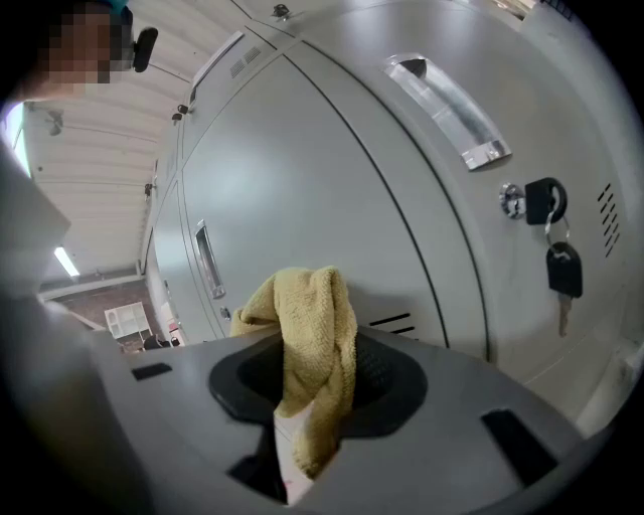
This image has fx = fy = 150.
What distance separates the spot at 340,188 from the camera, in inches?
4.0
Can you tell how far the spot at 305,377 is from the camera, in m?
0.070
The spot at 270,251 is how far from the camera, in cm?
13.2
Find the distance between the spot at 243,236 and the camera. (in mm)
145
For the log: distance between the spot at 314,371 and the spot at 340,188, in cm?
11.4
